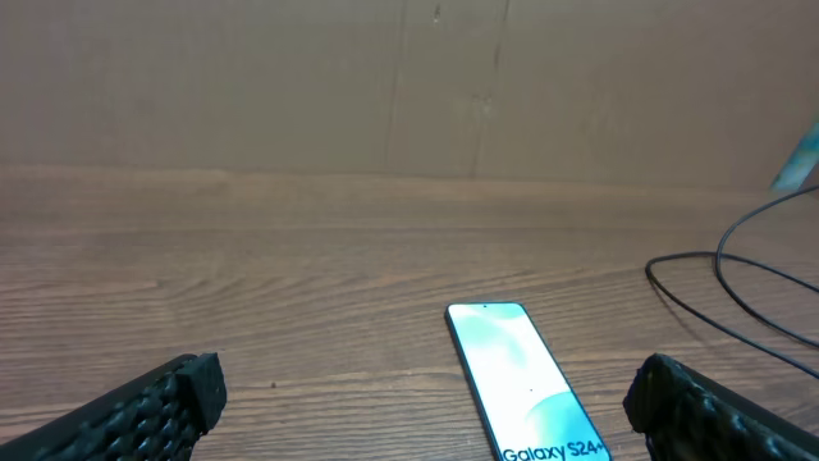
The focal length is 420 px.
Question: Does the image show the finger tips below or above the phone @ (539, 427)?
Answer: Above.

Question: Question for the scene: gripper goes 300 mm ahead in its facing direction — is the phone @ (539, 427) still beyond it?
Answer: No.

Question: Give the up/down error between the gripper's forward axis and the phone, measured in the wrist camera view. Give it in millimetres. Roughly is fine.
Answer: down 167

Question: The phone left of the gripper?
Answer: No.

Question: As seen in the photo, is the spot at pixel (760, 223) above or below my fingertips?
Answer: Above.

